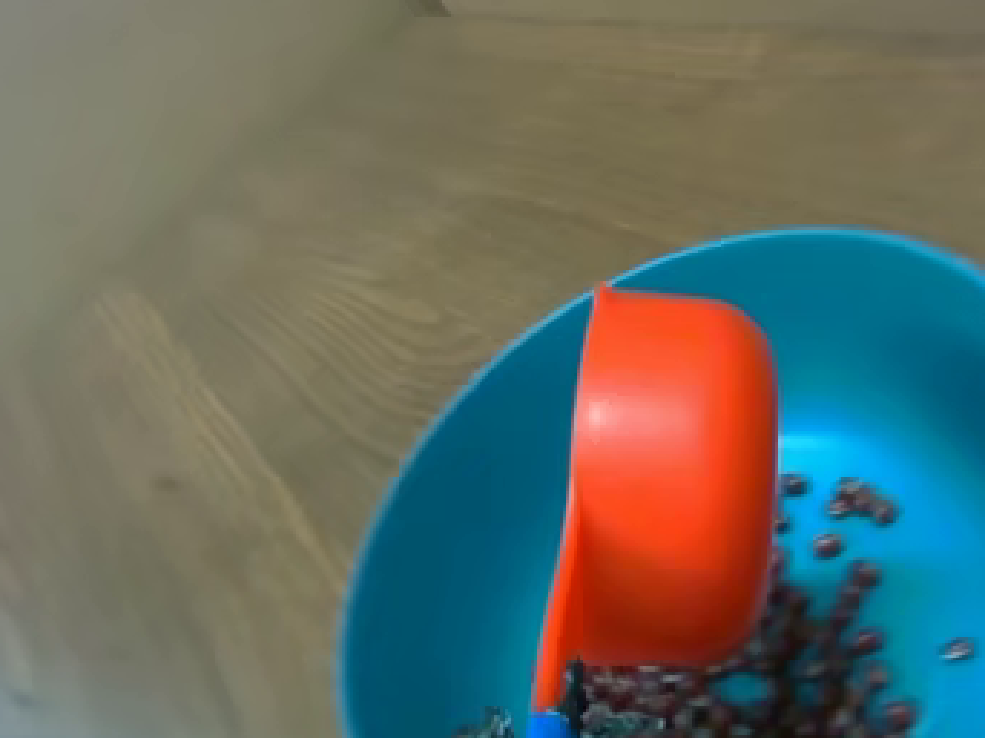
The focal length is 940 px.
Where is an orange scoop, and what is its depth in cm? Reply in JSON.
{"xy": [670, 512], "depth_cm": 12.6}
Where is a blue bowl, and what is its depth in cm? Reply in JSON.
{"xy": [931, 394], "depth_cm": 22.8}
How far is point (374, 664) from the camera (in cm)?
22.0
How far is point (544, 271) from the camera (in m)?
0.488
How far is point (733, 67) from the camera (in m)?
0.535
